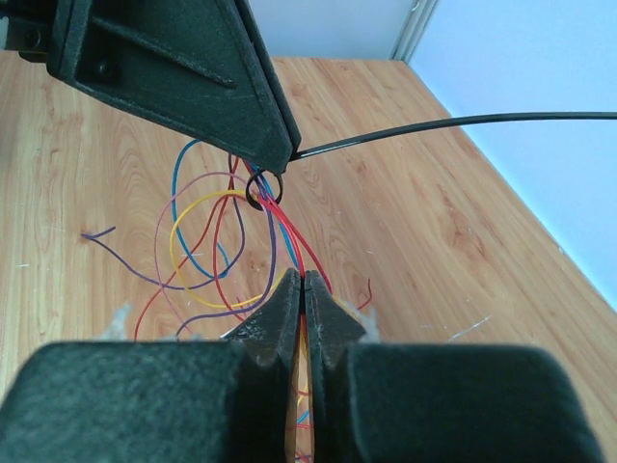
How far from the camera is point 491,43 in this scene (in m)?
0.614

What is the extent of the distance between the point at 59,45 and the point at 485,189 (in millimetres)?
573

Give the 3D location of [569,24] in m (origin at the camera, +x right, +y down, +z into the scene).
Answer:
(0.356, -0.276, 0.502)

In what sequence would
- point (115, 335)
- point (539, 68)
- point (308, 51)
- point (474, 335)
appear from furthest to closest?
point (308, 51)
point (539, 68)
point (474, 335)
point (115, 335)

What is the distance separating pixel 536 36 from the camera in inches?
21.44

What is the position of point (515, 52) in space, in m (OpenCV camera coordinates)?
(0.326, -0.275, 0.577)

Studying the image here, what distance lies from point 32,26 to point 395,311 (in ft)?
1.217

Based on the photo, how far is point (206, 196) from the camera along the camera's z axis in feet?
1.409

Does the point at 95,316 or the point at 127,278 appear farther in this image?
the point at 127,278

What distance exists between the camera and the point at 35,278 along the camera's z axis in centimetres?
33.4

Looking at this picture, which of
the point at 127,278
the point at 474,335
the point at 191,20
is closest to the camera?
the point at 191,20

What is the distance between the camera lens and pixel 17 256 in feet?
1.124

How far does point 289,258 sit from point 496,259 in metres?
0.274

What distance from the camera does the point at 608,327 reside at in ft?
1.501

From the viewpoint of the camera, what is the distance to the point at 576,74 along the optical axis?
501 mm

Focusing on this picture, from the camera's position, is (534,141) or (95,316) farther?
(534,141)

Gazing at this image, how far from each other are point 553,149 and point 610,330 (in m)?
0.255

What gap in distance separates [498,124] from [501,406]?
2.247 ft

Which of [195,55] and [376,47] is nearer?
[195,55]

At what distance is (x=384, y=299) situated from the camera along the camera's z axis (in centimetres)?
40.7

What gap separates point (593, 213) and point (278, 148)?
0.538 metres

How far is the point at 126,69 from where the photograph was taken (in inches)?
5.17

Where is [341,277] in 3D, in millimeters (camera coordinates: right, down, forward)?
(39, 53, 412)
